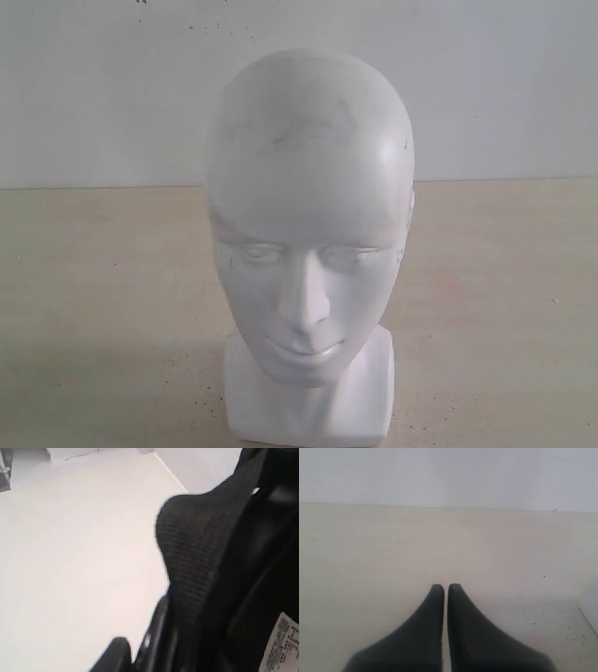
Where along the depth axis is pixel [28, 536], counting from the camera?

roughly 5.1 feet

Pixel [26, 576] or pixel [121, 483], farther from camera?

pixel [121, 483]

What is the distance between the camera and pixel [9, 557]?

roughly 4.8 feet

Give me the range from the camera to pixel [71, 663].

roughly 3.7 feet

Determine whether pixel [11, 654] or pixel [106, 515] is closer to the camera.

pixel [11, 654]

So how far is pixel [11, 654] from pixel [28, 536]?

roughly 1.7 feet

